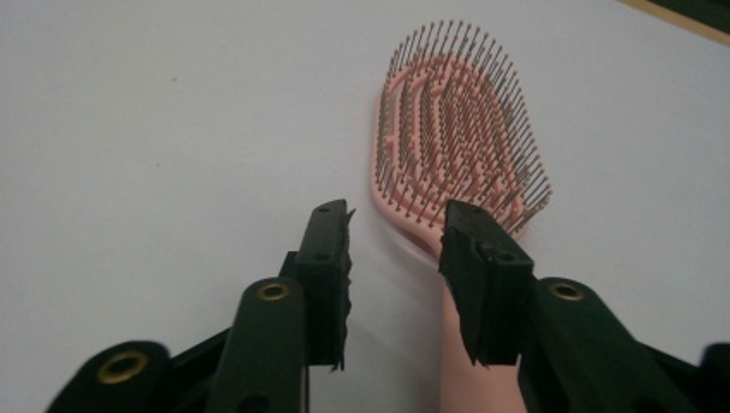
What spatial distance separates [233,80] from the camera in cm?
19.8

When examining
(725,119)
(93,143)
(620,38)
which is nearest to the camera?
(93,143)

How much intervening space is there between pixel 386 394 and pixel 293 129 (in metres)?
0.124

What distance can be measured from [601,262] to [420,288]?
0.087 metres

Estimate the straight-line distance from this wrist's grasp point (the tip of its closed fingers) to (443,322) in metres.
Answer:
0.049

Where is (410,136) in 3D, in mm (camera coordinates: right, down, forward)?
(22, -32, 175)

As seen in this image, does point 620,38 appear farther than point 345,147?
Yes

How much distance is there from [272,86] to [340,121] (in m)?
0.042

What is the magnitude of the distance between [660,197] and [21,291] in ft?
0.929

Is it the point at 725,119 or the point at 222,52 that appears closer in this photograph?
the point at 222,52

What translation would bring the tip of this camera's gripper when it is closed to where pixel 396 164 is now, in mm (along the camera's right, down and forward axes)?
(5, -25, 49)

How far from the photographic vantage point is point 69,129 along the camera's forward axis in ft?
0.533

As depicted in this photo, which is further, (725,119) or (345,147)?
(725,119)

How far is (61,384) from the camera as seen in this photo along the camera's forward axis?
4.35 inches

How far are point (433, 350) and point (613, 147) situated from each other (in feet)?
0.557

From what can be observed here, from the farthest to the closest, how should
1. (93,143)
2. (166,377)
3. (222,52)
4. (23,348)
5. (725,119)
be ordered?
(725,119)
(222,52)
(93,143)
(23,348)
(166,377)

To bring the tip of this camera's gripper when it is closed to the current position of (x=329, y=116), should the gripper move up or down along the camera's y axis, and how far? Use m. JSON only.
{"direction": "up", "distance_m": 0.053}

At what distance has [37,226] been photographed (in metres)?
0.136

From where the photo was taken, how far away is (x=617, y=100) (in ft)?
0.807

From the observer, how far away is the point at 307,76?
0.209 metres

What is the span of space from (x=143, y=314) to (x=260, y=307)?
85mm

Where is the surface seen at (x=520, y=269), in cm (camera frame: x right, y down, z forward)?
(3.0, 1.2, 7.2)

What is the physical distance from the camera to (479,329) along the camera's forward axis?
75 mm

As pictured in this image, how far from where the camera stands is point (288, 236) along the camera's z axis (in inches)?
5.90

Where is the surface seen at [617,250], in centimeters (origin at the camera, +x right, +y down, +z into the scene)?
(11.7, 2.1, 17.2)

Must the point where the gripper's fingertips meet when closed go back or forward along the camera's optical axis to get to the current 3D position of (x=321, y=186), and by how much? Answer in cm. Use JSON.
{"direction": "forward", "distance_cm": 5.4}

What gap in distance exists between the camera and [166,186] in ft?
0.505
